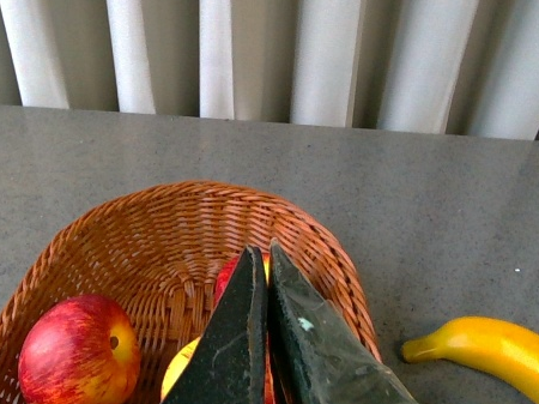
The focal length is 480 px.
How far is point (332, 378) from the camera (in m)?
0.064
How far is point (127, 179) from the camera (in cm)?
55.4
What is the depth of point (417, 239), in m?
0.471
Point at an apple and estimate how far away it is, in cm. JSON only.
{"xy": [80, 354], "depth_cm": 25.9}
